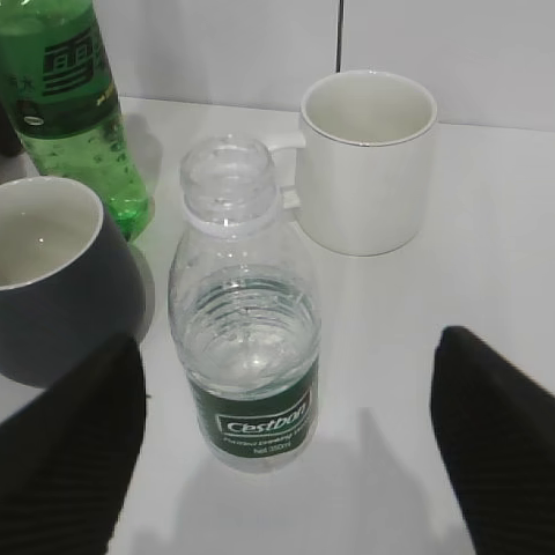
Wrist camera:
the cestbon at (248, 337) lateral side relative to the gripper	Left
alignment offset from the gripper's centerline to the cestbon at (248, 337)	1.3 cm left / 2.9 cm down
